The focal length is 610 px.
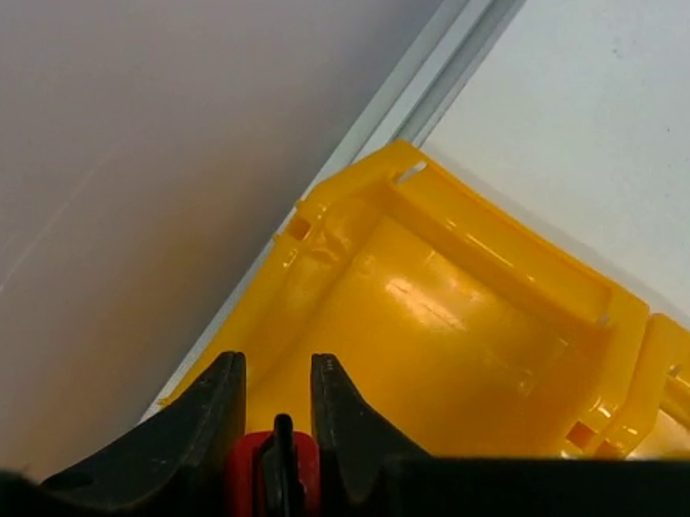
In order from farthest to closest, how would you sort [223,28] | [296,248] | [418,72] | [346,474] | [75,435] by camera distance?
[418,72], [75,435], [296,248], [223,28], [346,474]

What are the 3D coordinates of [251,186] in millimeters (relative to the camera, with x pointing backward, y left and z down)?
(-257, 40, -30)

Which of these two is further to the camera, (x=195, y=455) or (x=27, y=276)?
(x=27, y=276)

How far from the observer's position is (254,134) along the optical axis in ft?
0.768

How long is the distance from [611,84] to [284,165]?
148 mm

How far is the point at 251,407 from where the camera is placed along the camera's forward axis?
0.264m

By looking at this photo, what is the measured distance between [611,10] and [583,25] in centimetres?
1.3

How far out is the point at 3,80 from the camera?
0.125 metres

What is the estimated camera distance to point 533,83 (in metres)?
0.286

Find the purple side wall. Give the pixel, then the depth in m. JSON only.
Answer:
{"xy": [33, 123], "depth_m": 0.139}

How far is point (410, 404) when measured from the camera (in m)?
0.265

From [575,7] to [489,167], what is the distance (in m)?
0.082

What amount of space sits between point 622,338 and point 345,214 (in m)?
0.104

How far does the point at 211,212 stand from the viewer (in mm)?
241

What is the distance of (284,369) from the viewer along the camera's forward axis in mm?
271

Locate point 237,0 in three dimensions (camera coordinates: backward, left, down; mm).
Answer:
(-179, 31, -74)

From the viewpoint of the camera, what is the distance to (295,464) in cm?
9.3

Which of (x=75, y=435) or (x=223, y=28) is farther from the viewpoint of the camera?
(x=75, y=435)
